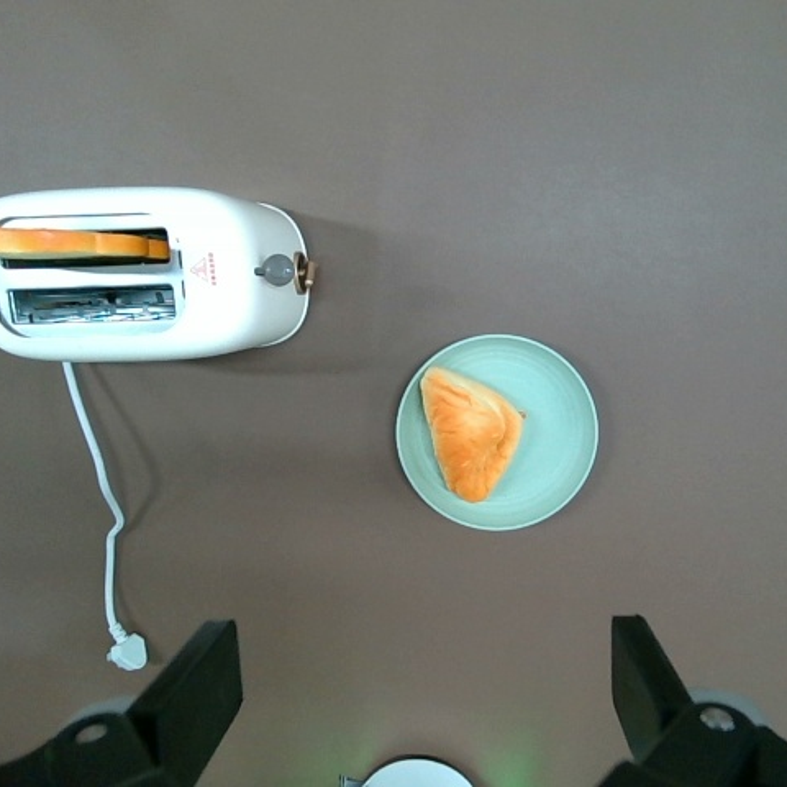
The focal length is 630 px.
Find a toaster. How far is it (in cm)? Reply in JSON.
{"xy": [228, 291], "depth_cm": 47.2}
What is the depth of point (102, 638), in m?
0.70
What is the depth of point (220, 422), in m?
0.66
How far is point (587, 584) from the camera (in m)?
0.67
